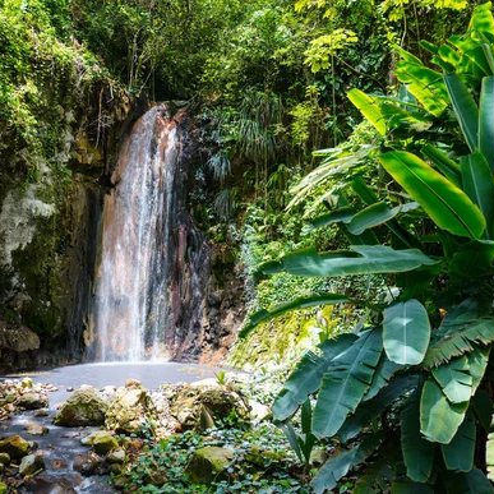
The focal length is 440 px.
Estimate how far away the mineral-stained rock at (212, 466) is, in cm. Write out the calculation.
Edges: (187, 464), (230, 464)
Actual size ≈ 29.4 cm
Size in pixels = 230 − 187 = 43 px
Distance = focal length × actual size ÷ size in pixels = 440 × 29.4 ÷ 43 = 300.8 cm
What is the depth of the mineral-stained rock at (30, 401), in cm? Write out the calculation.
Edges: (16, 401), (48, 401)
Actual size ≈ 36.5 cm
Size in pixels = 48 − 16 = 32 px
Distance = focal length × actual size ÷ size in pixels = 440 × 36.5 ÷ 32 = 501.9 cm
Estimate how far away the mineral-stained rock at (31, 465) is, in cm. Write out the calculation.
Edges: (19, 465), (44, 465)
Actual size ≈ 19.9 cm
Size in pixels = 44 − 19 = 25 px
Distance = focal length × actual size ÷ size in pixels = 440 × 19.9 ÷ 25 = 350.2 cm
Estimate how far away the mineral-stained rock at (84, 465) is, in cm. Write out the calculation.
Edges: (72, 464), (99, 464)
Actual size ≈ 22.0 cm
Size in pixels = 99 − 72 = 27 px
Distance = focal length × actual size ÷ size in pixels = 440 × 22.0 ÷ 27 = 358.5 cm
